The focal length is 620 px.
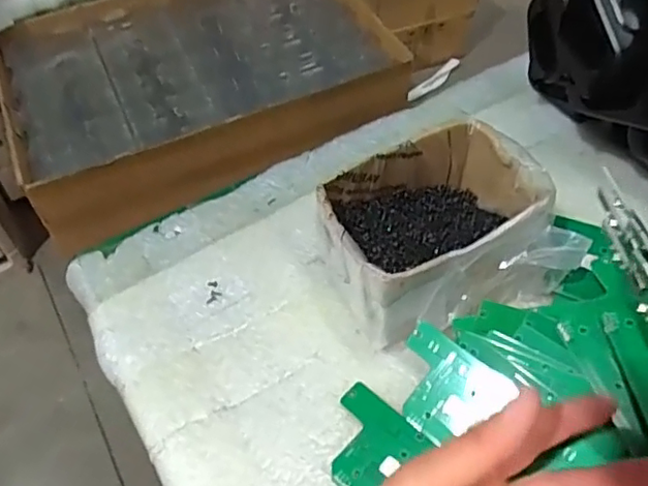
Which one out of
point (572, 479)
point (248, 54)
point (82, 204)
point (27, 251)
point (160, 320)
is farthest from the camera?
point (27, 251)

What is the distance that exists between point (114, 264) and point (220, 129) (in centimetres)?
61.8

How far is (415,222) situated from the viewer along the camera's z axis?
395 mm

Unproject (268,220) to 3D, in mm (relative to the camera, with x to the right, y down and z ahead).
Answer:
(-43, -16, 465)

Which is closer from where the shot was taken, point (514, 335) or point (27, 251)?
point (514, 335)

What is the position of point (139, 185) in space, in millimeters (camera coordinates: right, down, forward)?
(-309, -95, 1014)

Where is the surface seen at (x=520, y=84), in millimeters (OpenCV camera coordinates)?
(167, -136, 549)

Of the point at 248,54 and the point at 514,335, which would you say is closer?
the point at 514,335

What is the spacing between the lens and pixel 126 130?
1.09m

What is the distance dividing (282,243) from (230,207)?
5.6cm

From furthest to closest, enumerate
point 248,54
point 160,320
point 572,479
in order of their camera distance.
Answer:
point 248,54, point 160,320, point 572,479

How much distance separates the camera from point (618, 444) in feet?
1.07

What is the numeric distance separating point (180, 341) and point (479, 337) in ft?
0.60

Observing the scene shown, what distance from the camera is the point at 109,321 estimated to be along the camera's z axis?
403 millimetres

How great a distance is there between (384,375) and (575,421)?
0.430 ft

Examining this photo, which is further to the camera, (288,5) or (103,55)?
(288,5)

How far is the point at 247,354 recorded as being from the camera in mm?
392

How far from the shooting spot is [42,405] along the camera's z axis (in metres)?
1.23

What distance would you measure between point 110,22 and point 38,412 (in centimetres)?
79.9

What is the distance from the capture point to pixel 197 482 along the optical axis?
1.116ft

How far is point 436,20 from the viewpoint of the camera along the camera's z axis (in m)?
1.76

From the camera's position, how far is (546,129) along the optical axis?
512mm

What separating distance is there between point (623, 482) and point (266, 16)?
3.971 feet
